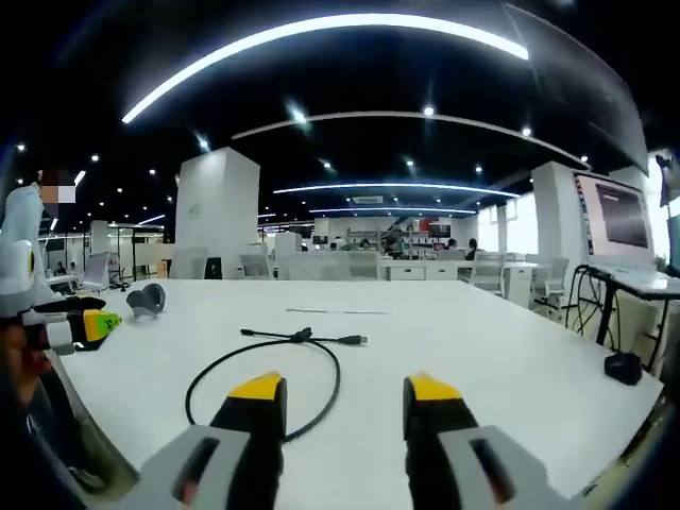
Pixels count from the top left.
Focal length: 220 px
> what depth is the point at [252, 192] at
Answer in metres. Round it. Answer in a sentence.
Seen from the camera, the point at [252, 192] lies at a depth of 3.5 m.
> How far away from the viewer does the point at [496, 224] sit? Answer in metres. Round it. Answer in a sentence.
From where the picture was taken, the point at [496, 224] is about 5.8 m away.
> Does the point at [341, 289] or the point at [339, 173] sit farther from the camera? Answer in a sentence.
Given the point at [341, 289] and the point at [339, 173], the farther one from the lens is the point at [339, 173].
> What's the range from the camera to the point at [529, 279]? Answer in metres. Round it. Answer in a sentence.
The point at [529, 279] is at a depth of 2.3 m.
> Can you estimate how far the point at [496, 224] is from the point at [339, 173]? Answer in metres. Round it. Answer in a sentence.
From the point at [339, 173] to the point at [496, 224] it is 5.1 m.
> i need the depth for the point at [440, 240]
Answer in metres. Round it. Answer in a sentence.
The point at [440, 240] is at a depth of 5.4 m.
> I want to know how far the point at [341, 289] is from the point at [252, 192]. Answer in metres. Round it. Answer in a sentence.
The 3D distance between the point at [341, 289] and the point at [252, 192] comes to 3.3 m.
